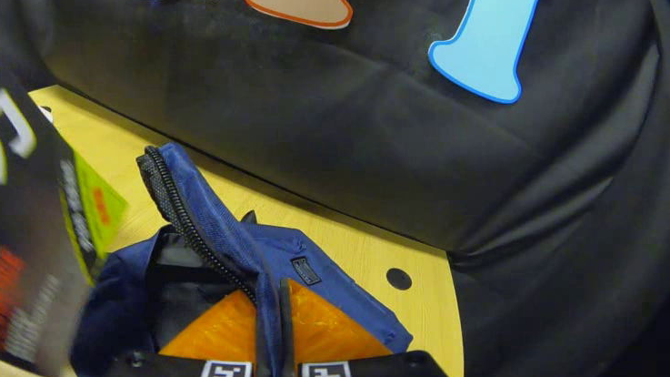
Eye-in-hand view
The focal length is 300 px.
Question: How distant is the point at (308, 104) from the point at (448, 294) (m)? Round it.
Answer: ~0.46 m.

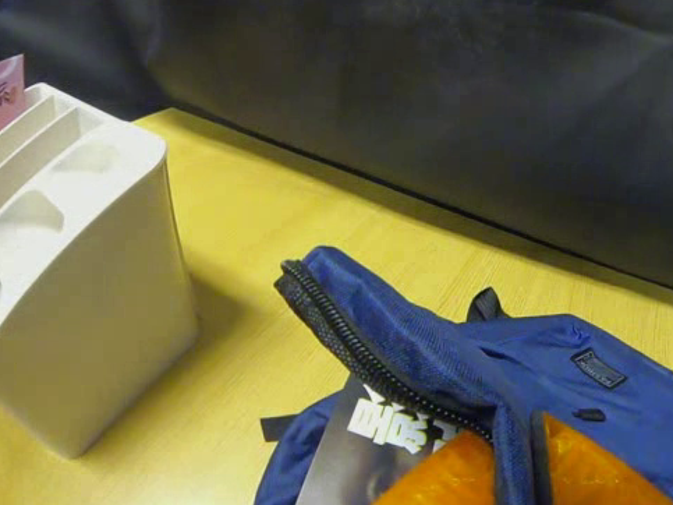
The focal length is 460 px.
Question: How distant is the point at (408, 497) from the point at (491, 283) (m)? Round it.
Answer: ~0.39 m.

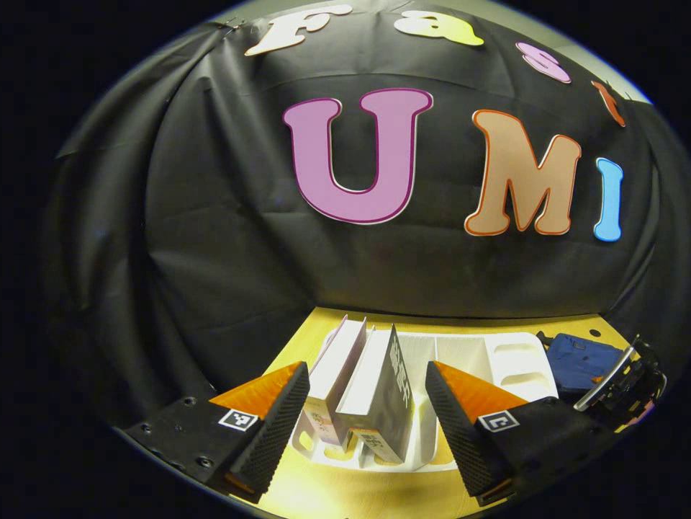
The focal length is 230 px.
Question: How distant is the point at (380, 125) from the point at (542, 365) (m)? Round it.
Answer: ~0.53 m.

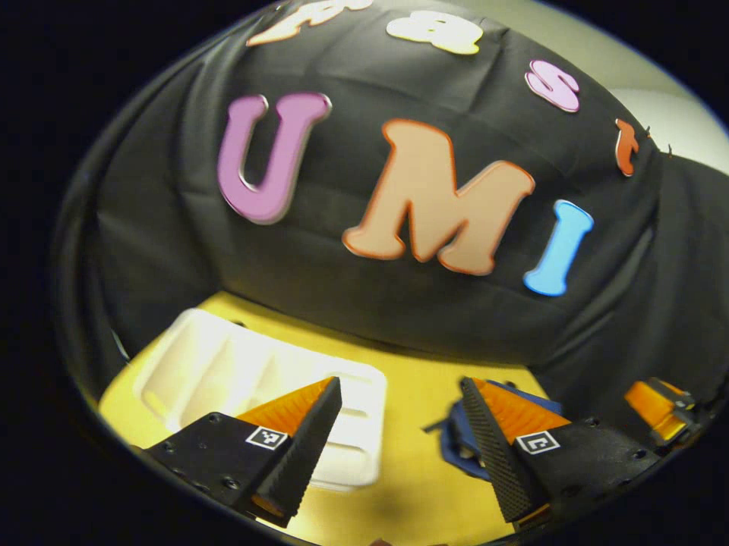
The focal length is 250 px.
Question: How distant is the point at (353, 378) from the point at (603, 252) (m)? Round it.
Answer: ~0.75 m.

